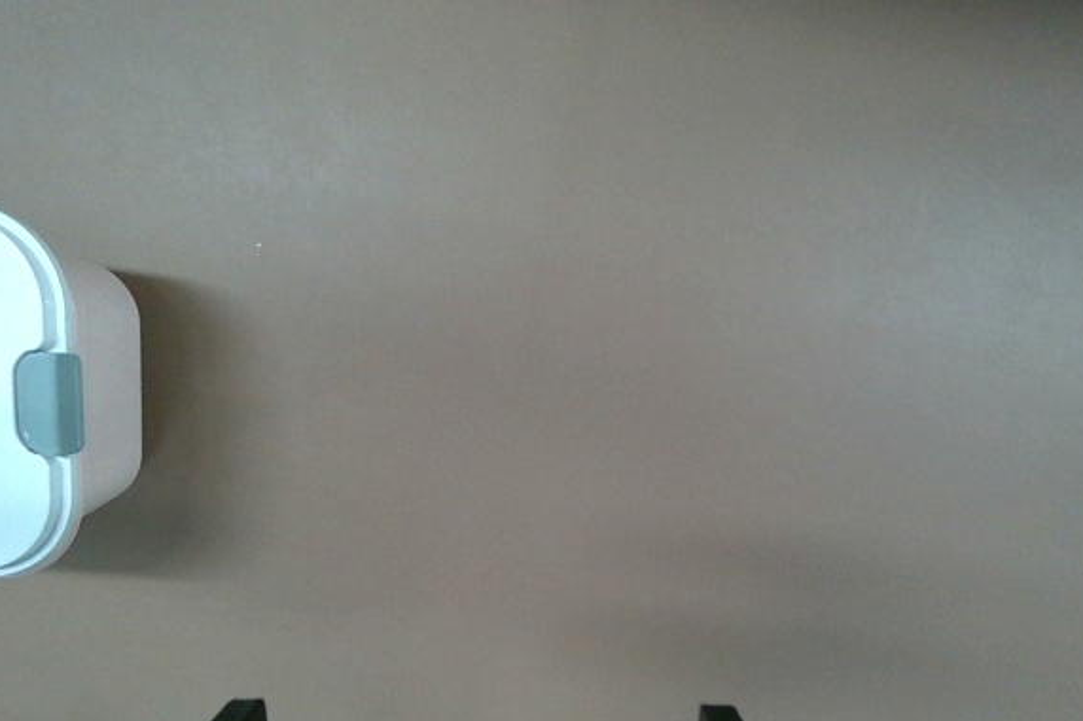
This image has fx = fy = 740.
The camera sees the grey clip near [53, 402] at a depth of 44.9 centimeters.
